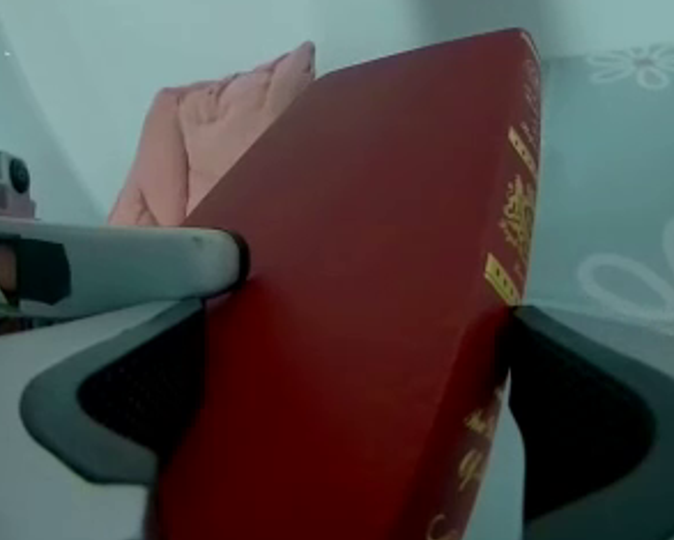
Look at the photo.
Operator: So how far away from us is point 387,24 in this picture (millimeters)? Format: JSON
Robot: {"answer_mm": 463}
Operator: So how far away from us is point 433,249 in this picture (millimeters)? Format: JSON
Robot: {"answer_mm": 87}
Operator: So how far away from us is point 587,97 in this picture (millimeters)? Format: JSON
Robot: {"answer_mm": 299}
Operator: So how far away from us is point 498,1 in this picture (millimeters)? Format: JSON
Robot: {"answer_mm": 352}
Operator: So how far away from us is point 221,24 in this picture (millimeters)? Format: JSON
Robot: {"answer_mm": 640}
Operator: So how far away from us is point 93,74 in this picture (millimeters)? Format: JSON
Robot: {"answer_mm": 1143}
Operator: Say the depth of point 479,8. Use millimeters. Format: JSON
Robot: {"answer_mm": 373}
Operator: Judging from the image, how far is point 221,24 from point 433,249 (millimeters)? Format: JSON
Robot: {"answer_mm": 826}
